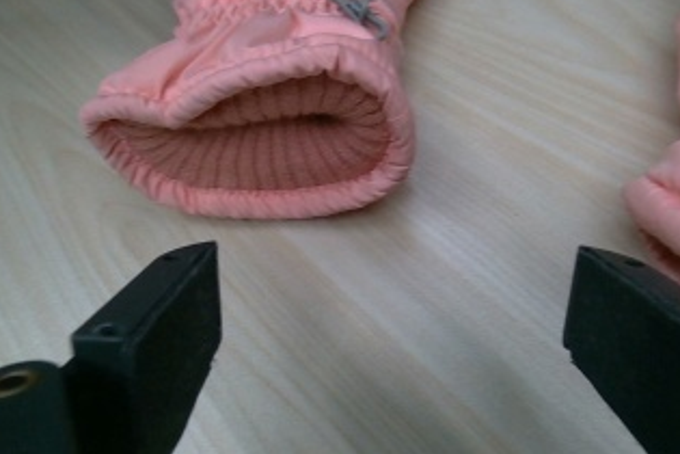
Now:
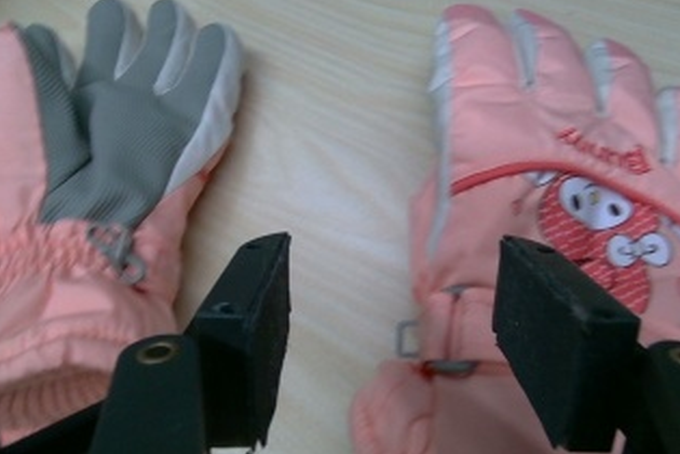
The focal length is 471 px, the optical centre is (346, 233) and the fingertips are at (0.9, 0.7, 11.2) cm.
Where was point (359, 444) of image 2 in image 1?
[661, 214]
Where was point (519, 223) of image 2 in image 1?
out of view
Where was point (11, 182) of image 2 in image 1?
out of view
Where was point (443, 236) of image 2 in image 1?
out of view
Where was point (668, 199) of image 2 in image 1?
out of view
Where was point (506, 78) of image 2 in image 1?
out of view
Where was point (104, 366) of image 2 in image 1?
[374, 84]
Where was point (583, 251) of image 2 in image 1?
out of view
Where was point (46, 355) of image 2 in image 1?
[318, 54]
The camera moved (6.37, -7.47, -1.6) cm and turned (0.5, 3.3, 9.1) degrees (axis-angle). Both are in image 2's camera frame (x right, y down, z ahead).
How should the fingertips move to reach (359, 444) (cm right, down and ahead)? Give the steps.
Match in image 1: (661, 214)
Lens distortion: small
Without the rotation = (661, 214) rotated by (-0.5, -3.3, -9.1) degrees = (617, 173)
Shift in y = 173 − 444 = -271 px
Pixels from centre = 173 − 233 = -60 px
Depth = (focal length × move down − pixels from centre × move ahead) / shift = (471 × (-7.47) − (-60) × (-1.6)) / (-271) = (-3518.37 − 96) / (-271) = -3614.37 / (-271) = 13.3 cm
Right of the camera = (x − centre x) × depth / focal length = (359 − 346) × 13.3 / 471 = 0.4 cm
Down from the camera = (y − centre y) × depth / focal length = (444 − 233) × 13.3 / 471 = 6.0 cm
From the fingertips = (right, down, depth) − fingertips = (0.4, 6.0, 13.3) − (0.9, 0.7, 11.2) = (-0.5, 5.3, 2.1) cm
Is that point where the fingertips would close? no
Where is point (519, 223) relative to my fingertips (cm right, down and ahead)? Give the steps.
Match in image 1: out of view, so can't triangulate
Depth by eye ≈ 13.7 cm
Right of the camera = (x − centre x) × depth / focal length = (519 − 346) × 13.7 / 471 = 5.0 cm
Down from the camera = (y − centre y) × depth / focal length = (223 − 233) × 13.7 / 471 = -0.3 cm
From the fingertips = (right, down, depth) − fingertips = (5.0, -0.3, 13.7) − (0.9, 0.7, 11.2) = (4.1, -1.0, 2.5) cm
Is that point where the fingertips would close? no
